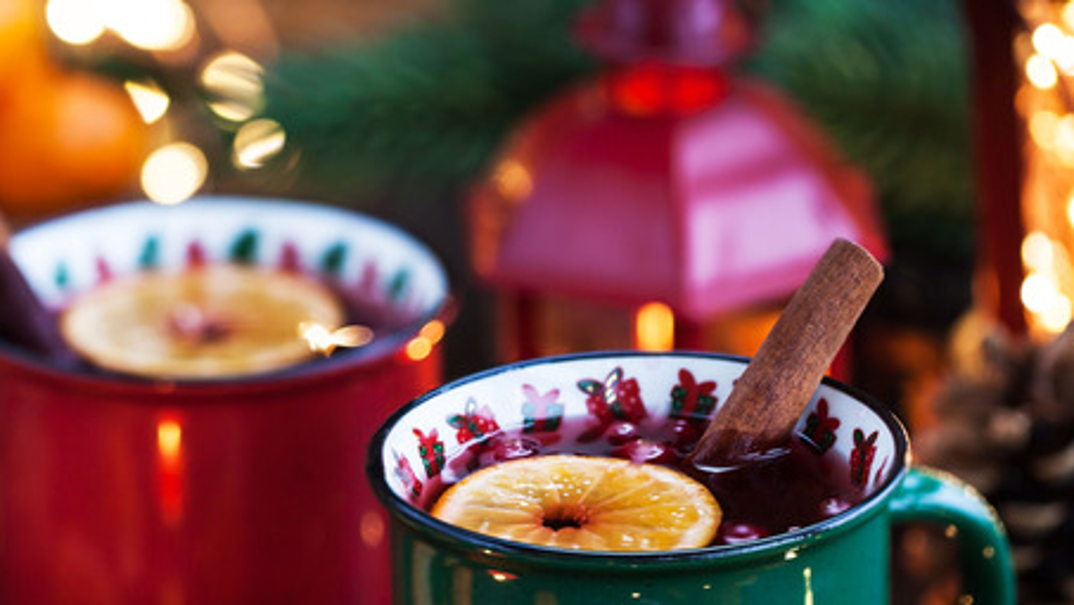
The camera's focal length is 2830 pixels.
The camera's distance to the cinnamon stick seen at (790,359) comes out to 451 millimeters.
The camera's distance to the tangerine segment seen at (584,504) comes out to 446 millimeters.
The camera's distance to the red enamel mug seen at (186,497) comes out to 511 millimeters.
The camera's distance to the spot at (179,553) comes out to 516 millimeters.
The camera's distance to the spot at (162,314) comes out to 540 millimeters.
